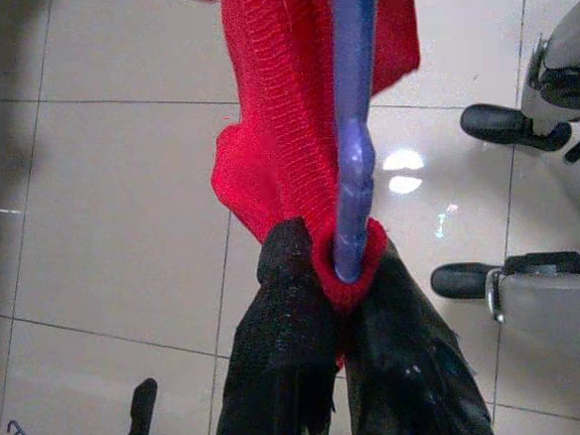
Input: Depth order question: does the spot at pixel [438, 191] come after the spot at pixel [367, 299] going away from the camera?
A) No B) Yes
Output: B)
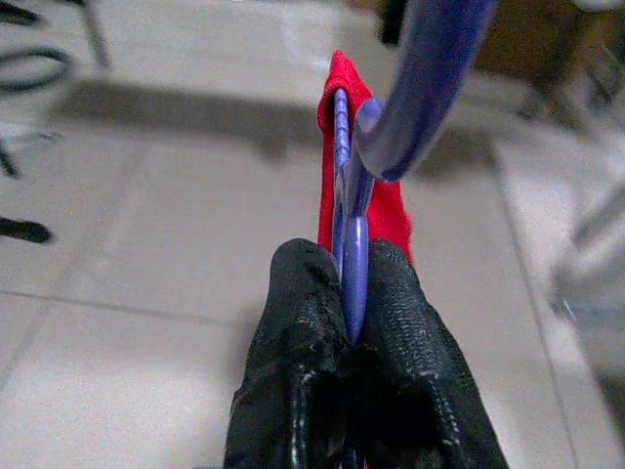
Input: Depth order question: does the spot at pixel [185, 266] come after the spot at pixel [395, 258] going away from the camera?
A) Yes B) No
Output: A)
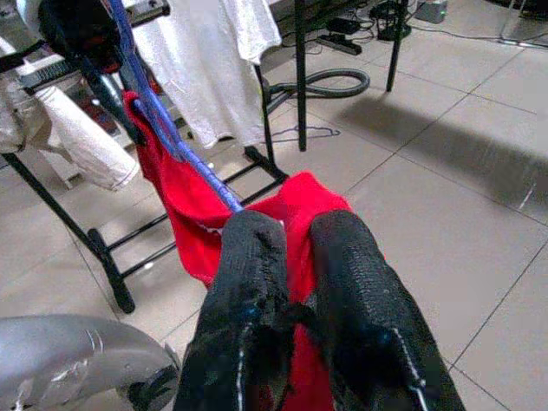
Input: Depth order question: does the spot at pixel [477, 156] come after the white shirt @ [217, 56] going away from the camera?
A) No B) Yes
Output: B)
